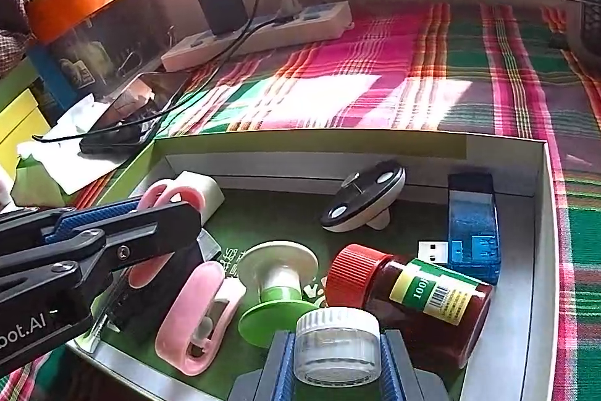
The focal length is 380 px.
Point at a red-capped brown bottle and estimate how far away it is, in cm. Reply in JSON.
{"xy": [416, 290], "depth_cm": 12.1}
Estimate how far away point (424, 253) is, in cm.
15.6
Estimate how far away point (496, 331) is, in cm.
13.6
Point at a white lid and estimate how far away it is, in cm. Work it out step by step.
Pixel: (338, 320)
Edge pixels: (297, 322), (378, 322)
Apparent size = 378 - 297 = 81 px
Physical size ≈ 2.5 cm
Distance = focal length * physical size / apparent size = 380 * 2.5 / 81 = 11.7 cm
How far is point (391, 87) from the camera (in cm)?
27.4
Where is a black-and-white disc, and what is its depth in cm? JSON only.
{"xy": [367, 198], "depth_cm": 16.3}
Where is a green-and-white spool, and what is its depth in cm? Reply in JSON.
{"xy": [277, 290], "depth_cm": 14.1}
